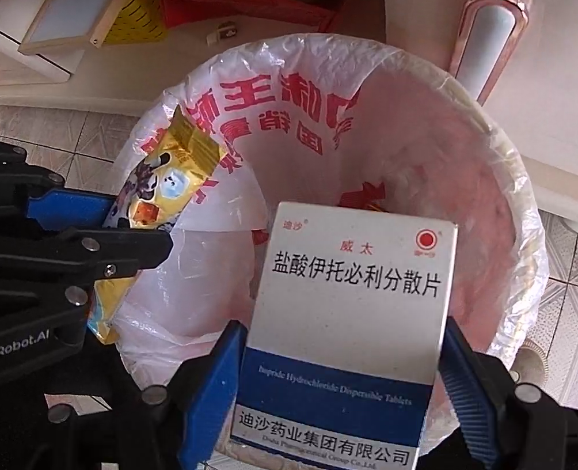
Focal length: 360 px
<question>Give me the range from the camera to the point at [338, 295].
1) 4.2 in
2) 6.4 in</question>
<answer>1</answer>
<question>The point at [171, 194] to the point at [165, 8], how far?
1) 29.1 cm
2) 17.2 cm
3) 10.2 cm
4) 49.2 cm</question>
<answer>1</answer>
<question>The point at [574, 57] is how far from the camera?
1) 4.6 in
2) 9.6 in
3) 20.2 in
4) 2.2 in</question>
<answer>1</answer>
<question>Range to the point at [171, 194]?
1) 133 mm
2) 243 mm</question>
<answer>1</answer>
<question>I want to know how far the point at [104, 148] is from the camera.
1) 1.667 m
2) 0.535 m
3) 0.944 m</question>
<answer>2</answer>
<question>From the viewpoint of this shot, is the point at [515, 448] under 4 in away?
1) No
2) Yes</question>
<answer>2</answer>
